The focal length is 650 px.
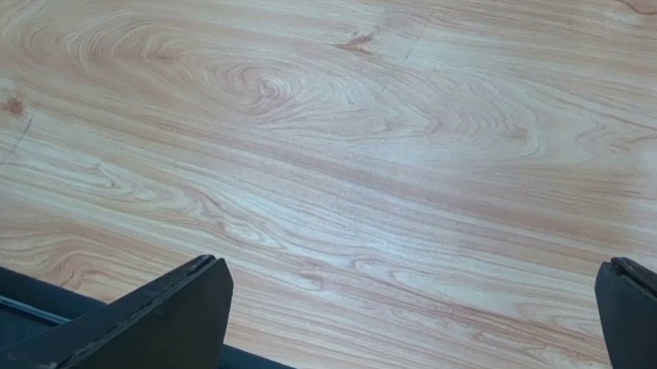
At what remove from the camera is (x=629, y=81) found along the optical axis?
1.069ft

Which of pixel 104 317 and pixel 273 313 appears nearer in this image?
pixel 104 317

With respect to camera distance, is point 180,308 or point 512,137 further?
point 512,137

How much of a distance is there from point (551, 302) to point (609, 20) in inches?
6.15

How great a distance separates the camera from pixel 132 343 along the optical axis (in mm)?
105

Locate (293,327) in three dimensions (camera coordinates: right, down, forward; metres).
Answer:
(-0.020, 0.089, 0.408)

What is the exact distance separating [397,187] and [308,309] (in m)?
0.095

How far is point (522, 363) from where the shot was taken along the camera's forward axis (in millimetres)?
352

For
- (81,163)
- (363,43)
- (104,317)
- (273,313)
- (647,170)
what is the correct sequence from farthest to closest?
(81,163) → (273,313) → (363,43) → (647,170) → (104,317)

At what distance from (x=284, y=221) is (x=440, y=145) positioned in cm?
11.0

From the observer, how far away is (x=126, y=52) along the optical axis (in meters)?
0.452

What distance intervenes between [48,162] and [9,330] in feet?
0.412

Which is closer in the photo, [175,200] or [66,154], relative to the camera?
[175,200]

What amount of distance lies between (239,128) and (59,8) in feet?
0.539

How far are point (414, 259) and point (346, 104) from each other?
101 millimetres

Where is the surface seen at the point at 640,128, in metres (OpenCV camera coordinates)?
(0.165, -0.030, 0.324)

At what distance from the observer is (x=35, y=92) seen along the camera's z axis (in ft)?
1.585

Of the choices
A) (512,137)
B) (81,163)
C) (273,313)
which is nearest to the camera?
(512,137)

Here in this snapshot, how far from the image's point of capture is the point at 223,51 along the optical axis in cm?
42.3

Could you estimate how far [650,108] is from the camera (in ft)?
1.056

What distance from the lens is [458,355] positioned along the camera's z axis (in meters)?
0.366

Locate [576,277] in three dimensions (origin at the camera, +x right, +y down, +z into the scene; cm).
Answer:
(13.6, 5.1, 33.9)

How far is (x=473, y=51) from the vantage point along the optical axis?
1.177 feet
